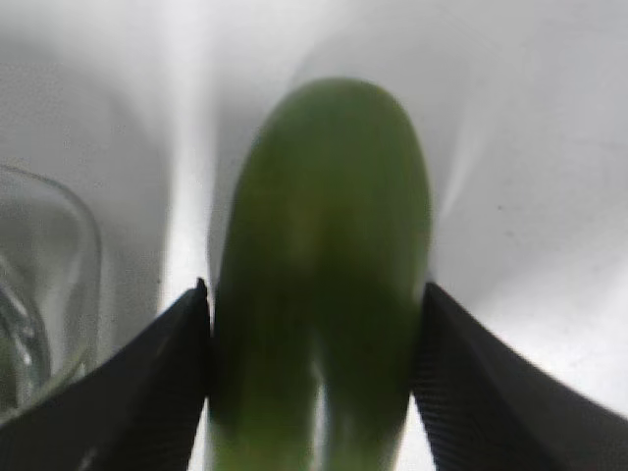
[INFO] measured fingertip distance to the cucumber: 0.034 m
